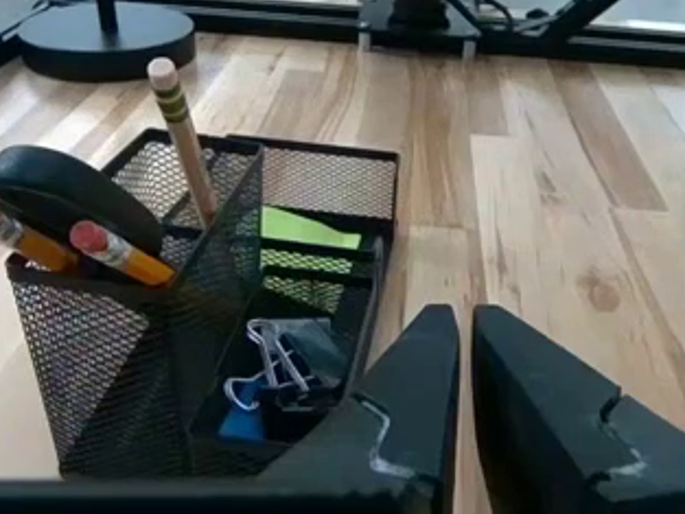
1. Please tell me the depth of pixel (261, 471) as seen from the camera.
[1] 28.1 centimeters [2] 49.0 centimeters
1
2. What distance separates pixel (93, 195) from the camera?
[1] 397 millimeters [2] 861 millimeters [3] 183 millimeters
3
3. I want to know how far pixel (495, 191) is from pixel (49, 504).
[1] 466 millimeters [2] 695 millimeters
1
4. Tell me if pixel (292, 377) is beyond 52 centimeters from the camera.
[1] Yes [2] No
2
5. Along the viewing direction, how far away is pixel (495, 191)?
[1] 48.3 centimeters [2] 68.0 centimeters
1
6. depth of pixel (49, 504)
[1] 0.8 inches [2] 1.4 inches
2
